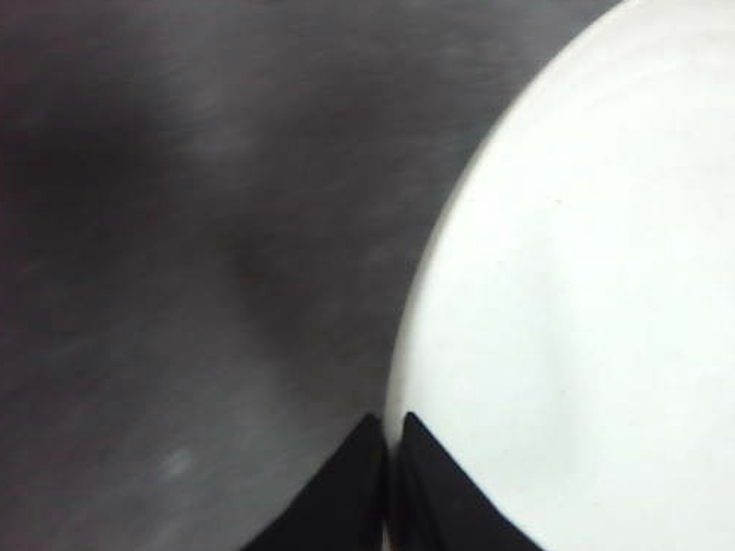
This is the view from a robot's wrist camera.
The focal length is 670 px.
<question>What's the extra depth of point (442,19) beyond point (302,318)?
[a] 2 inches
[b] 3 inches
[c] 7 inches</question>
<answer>b</answer>
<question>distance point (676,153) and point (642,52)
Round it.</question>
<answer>1 inch</answer>
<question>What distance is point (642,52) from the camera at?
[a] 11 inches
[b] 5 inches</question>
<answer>b</answer>
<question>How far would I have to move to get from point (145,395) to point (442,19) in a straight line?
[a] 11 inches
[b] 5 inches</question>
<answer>a</answer>
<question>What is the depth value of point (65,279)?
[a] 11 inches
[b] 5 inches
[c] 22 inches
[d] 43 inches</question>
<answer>a</answer>
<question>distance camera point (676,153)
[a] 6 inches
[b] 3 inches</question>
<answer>a</answer>
